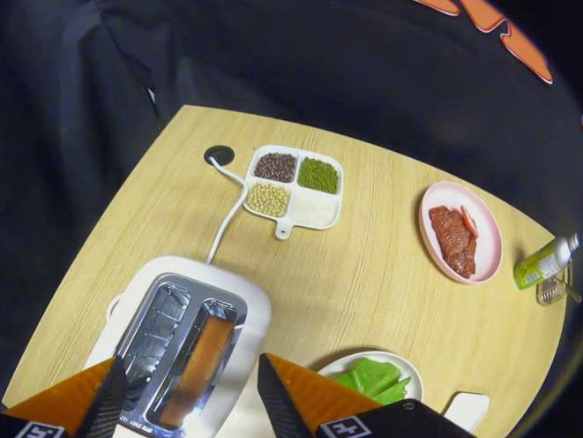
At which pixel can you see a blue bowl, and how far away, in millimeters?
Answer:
I can't find the blue bowl in this picture.
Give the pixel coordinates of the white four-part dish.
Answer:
[295, 188]
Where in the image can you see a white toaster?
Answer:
[183, 351]
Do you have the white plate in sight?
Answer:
yes
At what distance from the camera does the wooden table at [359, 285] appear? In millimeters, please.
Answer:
411 mm.
